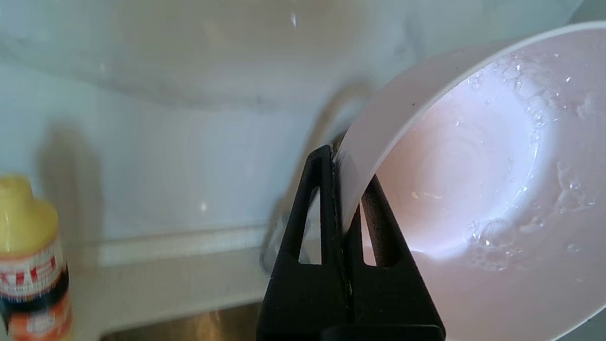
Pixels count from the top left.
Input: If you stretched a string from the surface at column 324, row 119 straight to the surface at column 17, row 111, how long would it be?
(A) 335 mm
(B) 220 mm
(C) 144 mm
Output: A
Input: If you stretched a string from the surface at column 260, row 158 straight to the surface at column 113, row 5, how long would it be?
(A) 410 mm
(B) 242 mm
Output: B
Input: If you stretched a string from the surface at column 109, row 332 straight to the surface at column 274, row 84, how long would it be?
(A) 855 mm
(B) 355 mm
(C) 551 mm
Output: B
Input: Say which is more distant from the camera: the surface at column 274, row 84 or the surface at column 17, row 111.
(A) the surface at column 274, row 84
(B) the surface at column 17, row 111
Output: A
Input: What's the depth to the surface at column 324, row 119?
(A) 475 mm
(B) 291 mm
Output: A
